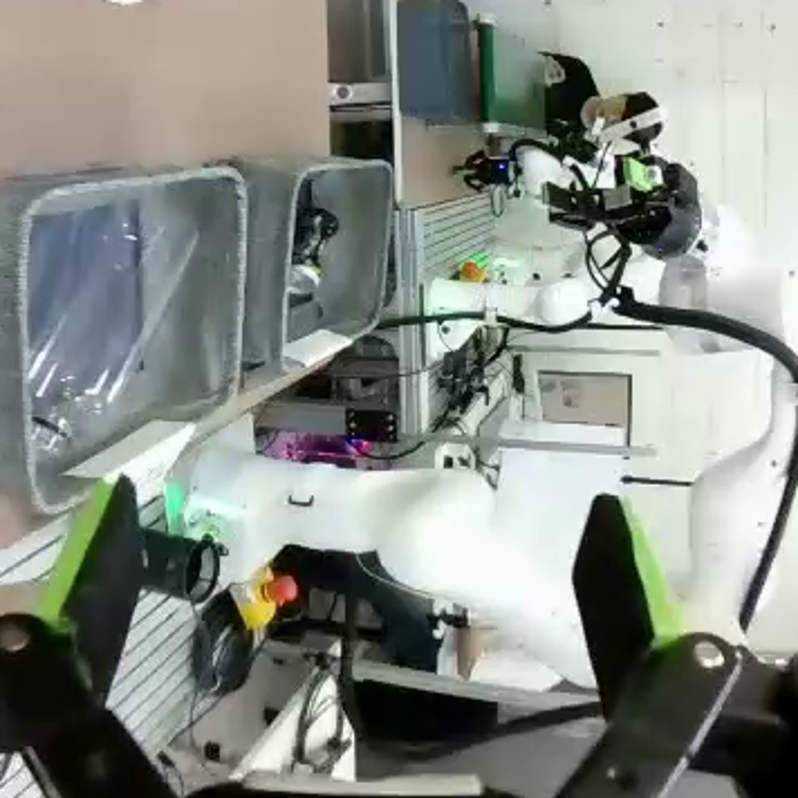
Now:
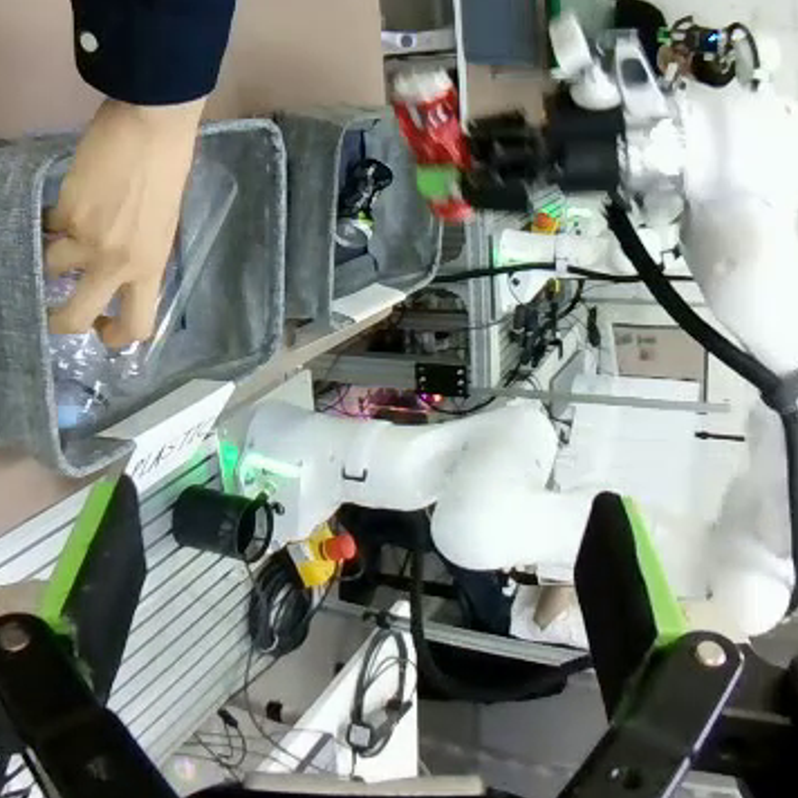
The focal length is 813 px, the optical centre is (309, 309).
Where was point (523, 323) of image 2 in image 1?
[451, 370]
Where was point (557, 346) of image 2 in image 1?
[483, 393]
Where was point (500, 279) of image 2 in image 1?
[431, 327]
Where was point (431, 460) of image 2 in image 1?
[372, 502]
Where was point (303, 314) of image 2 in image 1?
[255, 358]
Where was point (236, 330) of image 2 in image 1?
[194, 373]
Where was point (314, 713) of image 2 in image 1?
[257, 752]
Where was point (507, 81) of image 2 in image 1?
[440, 133]
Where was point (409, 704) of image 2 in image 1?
[347, 744]
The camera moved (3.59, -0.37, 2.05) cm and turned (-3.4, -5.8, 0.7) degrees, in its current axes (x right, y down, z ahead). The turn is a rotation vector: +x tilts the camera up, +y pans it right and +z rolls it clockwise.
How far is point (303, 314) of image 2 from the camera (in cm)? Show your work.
Match in image 1: (255, 358)
Lens distortion: small
Without the rotation = (255, 358) rotated by (3.4, 5.8, -0.7) degrees = (338, 310)
Parallax in x = 338 - 303 = 35 px
Pixels from centre = 338 - 309 = 29 px
Depth = (focal length * move right - pixels from centre * move ahead) / parallax = (813 * 3.59 - 29 * 2.05) / 35 = (2918.67 - 59.45) / 35 = 2859.22 / 35 = 81.7 cm
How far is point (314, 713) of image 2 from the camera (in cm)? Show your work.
Match in image 1: (257, 752)
Lens distortion: too large to triangulate
Depth ~ 113.0 cm
